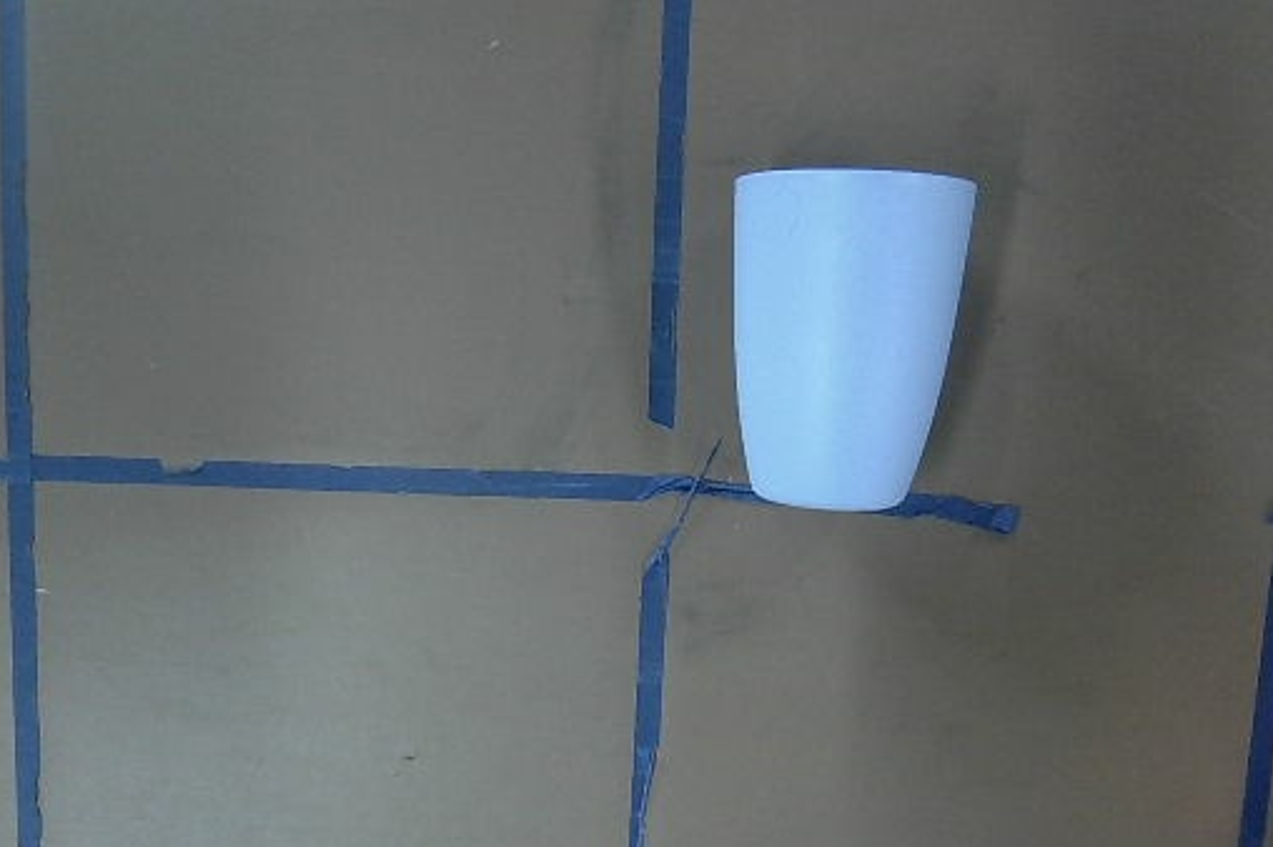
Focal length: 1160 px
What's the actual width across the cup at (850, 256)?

To fit around the cup at (850, 256), the fingers should spread 2.7 in.

